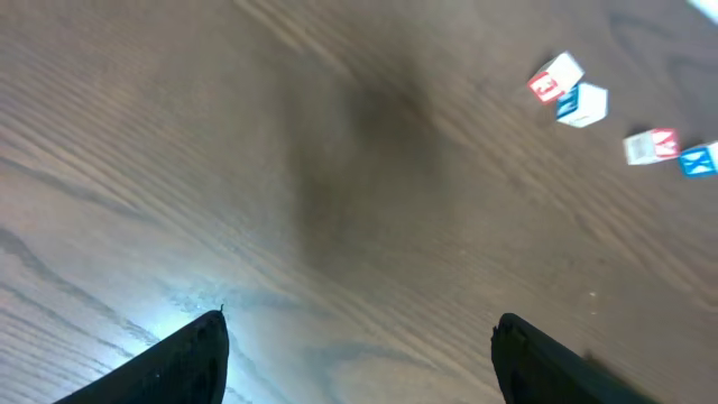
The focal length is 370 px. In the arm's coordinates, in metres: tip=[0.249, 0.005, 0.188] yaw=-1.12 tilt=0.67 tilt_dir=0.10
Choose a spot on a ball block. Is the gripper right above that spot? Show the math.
Ball block: at (652, 146)
Going straight down, the gripper lands at: (292, 284)
Offset right in the image ≈ 0.344 m
Offset up in the image ≈ 0.135 m
Image right, in the arm's axes = (cos(yaw), sin(yaw)) = (cos(-1.12), sin(-1.12)) = (0.436, -0.900)
Image up, in the arm's axes = (-sin(yaw), cos(yaw)) = (0.900, 0.436)
Move = offset right · image right + offset up · image up = 0.344 · (0.436, -0.900) + 0.135 · (0.900, 0.436) = (0.271, -0.251) m
New position = tip + move = (0.249, 0.005) + (0.271, -0.251) = (0.520, -0.246) m
Distance to move = √(0.271² + (-0.251)²) = 0.369 m
Lined up (within 0.02 m)? 0.369 ≥ 0.02, so no
